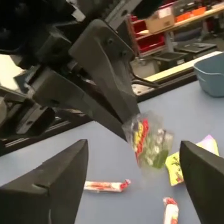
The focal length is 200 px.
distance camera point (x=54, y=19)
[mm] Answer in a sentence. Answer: In this image, the depth of point (x=54, y=19) is roughly 139mm.
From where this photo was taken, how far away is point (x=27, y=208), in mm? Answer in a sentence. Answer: In this image, the depth of point (x=27, y=208) is roughly 47mm.
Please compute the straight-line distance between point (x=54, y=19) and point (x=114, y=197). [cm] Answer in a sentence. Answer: The actual distance between point (x=54, y=19) and point (x=114, y=197) is close to 22.7cm.
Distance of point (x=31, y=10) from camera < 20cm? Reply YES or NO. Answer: YES.
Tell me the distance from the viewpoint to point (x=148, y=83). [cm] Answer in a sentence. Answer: Point (x=148, y=83) is at a depth of 54.3cm.
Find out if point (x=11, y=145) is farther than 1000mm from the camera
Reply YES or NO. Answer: NO.
